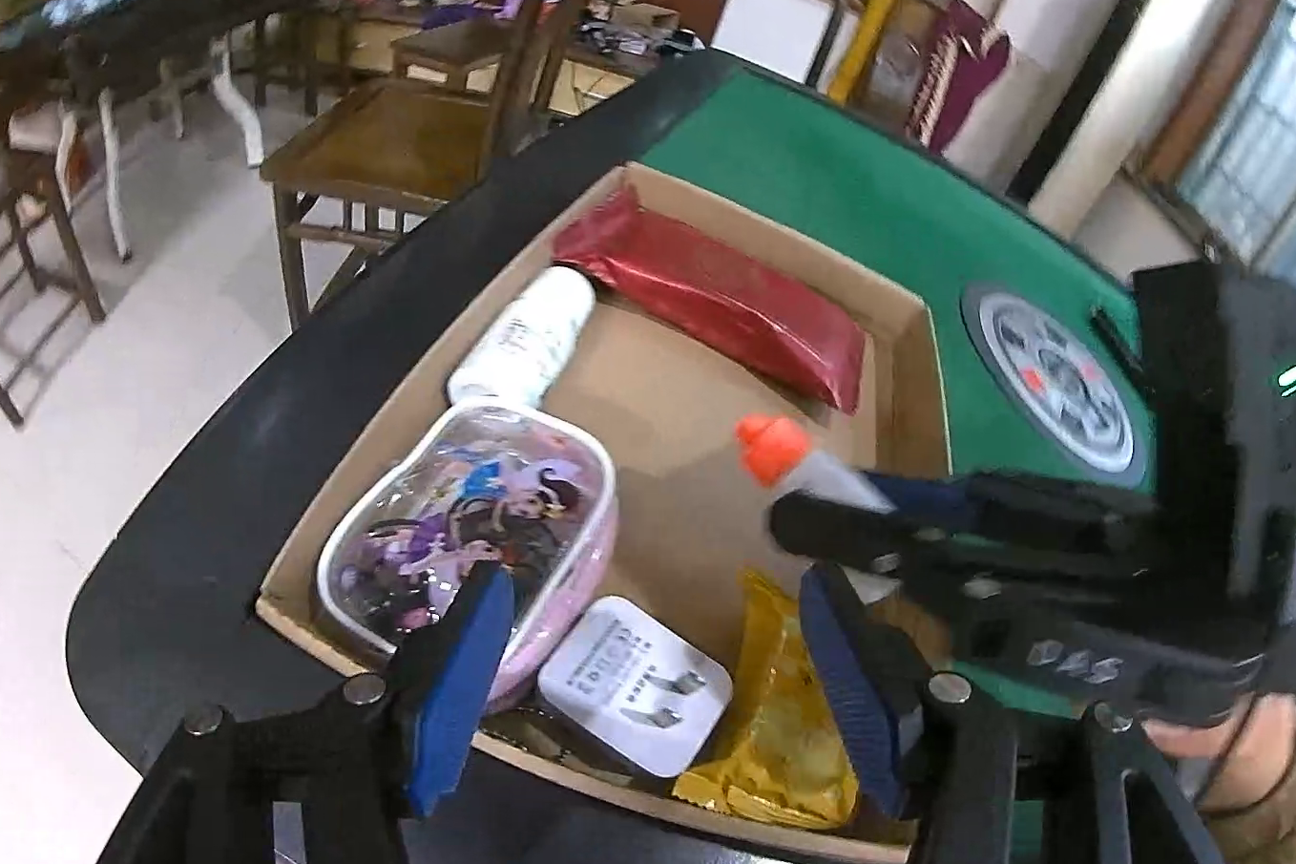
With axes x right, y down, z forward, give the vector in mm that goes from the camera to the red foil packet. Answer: 18, -67, 282
